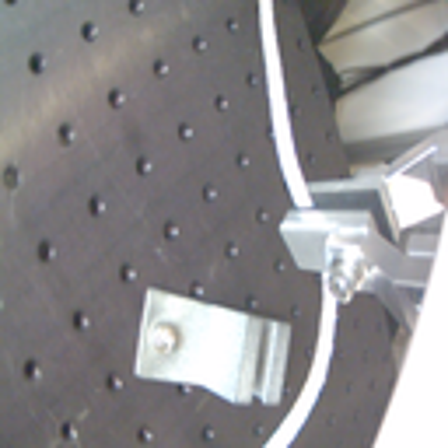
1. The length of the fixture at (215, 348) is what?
65 millimeters.
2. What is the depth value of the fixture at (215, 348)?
164 millimeters.
